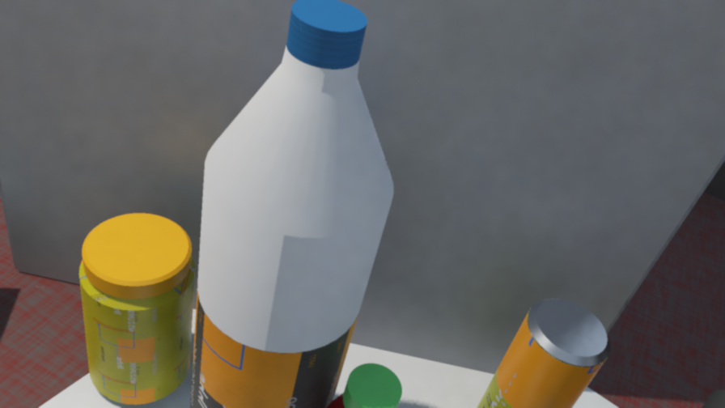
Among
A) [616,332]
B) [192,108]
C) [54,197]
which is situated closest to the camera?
[192,108]

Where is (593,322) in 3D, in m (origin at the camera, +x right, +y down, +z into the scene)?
(0.145, 0.074, 0.409)

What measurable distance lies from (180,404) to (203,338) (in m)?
0.144

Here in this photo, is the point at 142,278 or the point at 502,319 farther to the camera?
the point at 502,319

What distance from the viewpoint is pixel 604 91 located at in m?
0.370

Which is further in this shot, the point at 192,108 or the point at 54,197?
the point at 54,197

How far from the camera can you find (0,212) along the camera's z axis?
1.850ft

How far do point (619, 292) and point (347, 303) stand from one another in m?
0.241

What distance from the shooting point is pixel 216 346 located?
1.085 feet

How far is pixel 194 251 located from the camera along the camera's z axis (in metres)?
0.483

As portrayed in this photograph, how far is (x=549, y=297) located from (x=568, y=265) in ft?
0.108

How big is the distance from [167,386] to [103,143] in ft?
0.557

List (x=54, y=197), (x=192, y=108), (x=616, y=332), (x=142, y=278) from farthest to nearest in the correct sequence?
(x=616, y=332), (x=54, y=197), (x=192, y=108), (x=142, y=278)

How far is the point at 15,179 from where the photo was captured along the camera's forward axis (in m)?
0.458

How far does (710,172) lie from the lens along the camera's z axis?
0.395 m

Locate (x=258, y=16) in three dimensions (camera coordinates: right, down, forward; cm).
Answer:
(-5.8, -10.5, 36.5)

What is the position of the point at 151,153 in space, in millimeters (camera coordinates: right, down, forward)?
(-139, -33, 432)

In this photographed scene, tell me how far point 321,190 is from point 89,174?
249 mm

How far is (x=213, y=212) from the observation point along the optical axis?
28.5cm

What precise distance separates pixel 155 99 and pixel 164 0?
6.6cm

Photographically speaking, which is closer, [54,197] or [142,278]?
[142,278]

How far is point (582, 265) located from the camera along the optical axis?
17.80 inches

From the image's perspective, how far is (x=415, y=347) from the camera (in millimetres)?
523
